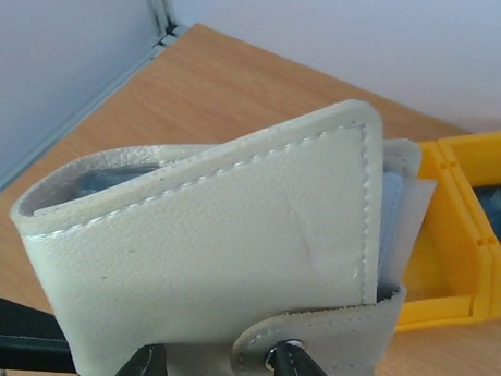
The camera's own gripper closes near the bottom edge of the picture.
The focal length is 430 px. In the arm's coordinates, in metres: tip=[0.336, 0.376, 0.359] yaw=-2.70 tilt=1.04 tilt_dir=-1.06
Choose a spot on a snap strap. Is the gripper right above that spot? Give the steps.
Snap strap: at (330, 329)
Where the gripper would land: (221, 370)
Offset right in the image ≈ 0.024 m
Offset up in the image ≈ 0.007 m
Image right, in the arm's axes = (cos(yaw), sin(yaw)) = (cos(-2.70), sin(-2.70)) = (-0.904, -0.427)
Image up, in the arm's axes = (-sin(yaw), cos(yaw)) = (0.427, -0.904)
Move = offset right * image right + offset up * image up = 0.024 * (-0.904, -0.427) + 0.007 * (0.427, -0.904) = (-0.019, -0.017) m
New position = tip + move = (0.336, 0.376) + (-0.019, -0.017) = (0.317, 0.359) m
Length of the move = sqrt((-0.019)^2 + (-0.017)^2) = 0.025 m
Lined up (within 0.02 m)? 0.025 >= 0.02, so no
